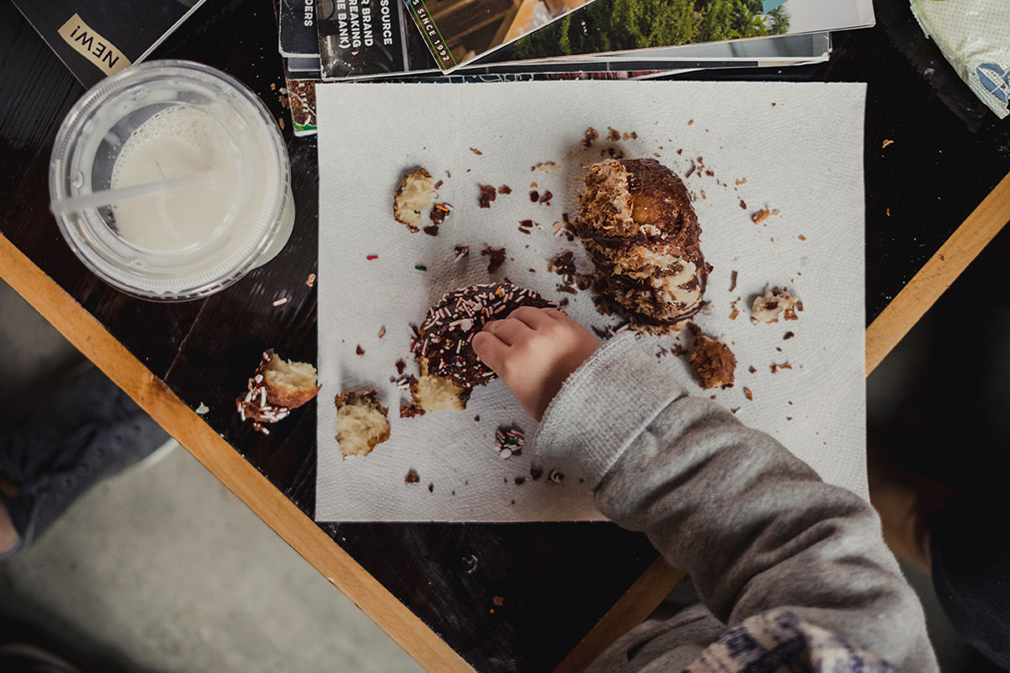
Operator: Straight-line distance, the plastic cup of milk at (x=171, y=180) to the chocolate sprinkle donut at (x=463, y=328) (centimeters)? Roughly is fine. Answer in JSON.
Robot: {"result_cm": 15}
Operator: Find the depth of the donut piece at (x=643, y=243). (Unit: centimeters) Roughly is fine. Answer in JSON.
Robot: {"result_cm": 37}
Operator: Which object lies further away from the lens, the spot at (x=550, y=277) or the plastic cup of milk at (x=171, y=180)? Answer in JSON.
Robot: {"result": "spot at (x=550, y=277)"}
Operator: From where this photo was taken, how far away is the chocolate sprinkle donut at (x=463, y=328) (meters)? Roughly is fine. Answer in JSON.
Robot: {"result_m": 0.39}
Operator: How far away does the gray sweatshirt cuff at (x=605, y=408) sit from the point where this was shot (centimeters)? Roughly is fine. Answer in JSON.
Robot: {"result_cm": 35}
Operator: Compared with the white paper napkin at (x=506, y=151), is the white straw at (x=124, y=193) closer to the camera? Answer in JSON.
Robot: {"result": true}
